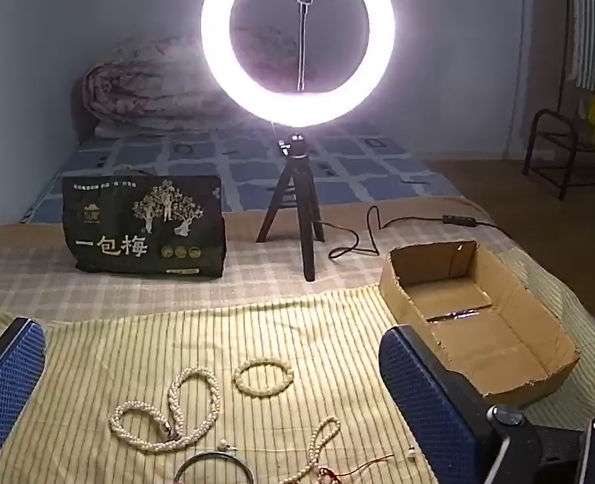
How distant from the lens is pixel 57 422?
1.110 ft

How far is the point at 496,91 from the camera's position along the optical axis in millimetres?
2038

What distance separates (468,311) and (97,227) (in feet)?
1.785

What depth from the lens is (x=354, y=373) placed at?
0.452m

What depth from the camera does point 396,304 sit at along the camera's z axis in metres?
0.514

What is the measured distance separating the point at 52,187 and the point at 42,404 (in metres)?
0.704

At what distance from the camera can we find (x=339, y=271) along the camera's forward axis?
62.6 centimetres

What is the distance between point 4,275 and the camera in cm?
52.7

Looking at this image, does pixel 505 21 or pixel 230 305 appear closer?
pixel 230 305

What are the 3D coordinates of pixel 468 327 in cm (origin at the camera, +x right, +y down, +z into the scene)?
(23.4, 11.6, 51.5)

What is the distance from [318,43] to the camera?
19.69 inches

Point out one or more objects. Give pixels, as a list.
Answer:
- pearl necklace (216, 406)

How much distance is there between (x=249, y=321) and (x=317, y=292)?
0.113 meters

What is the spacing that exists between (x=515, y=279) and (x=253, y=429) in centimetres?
39.1

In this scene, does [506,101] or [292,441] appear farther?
[506,101]

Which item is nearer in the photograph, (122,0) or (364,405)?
(364,405)

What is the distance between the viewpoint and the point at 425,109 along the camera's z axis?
1998 millimetres

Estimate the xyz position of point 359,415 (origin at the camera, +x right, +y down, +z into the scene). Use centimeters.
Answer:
(7.1, 17.9, 40.2)
